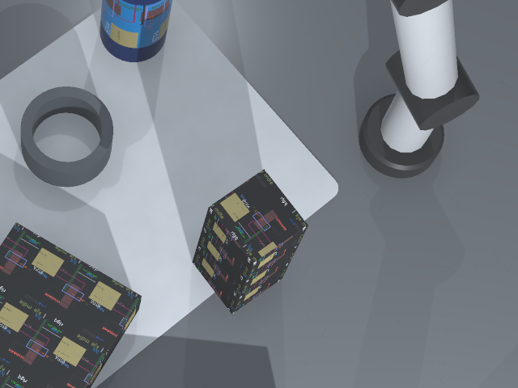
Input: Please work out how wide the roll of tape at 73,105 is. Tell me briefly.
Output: Maybe 0.10 m.
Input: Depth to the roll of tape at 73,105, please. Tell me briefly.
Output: Depth: 1.82 m.
